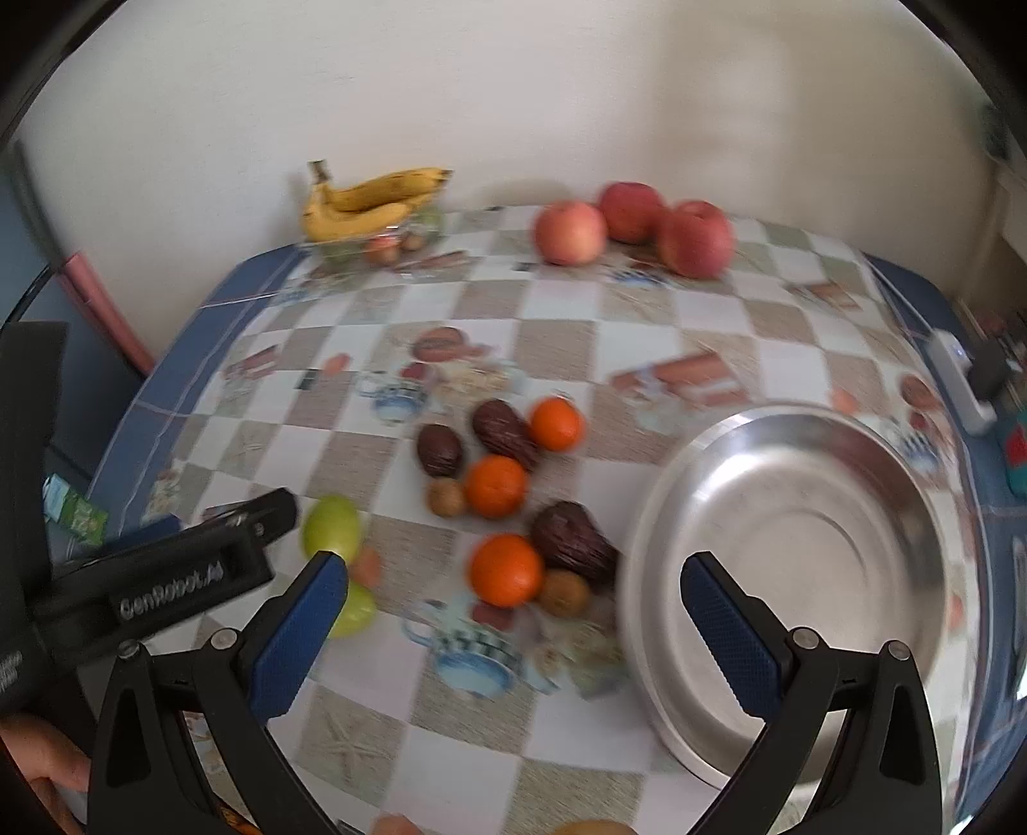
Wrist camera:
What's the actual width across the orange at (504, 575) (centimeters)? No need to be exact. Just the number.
4
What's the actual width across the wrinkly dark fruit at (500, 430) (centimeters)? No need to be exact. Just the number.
3
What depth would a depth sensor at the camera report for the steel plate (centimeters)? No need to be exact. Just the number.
19
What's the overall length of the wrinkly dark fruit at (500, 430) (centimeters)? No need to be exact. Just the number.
5
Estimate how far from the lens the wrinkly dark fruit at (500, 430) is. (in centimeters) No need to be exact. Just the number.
23
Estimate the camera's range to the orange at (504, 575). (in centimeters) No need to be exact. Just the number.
18
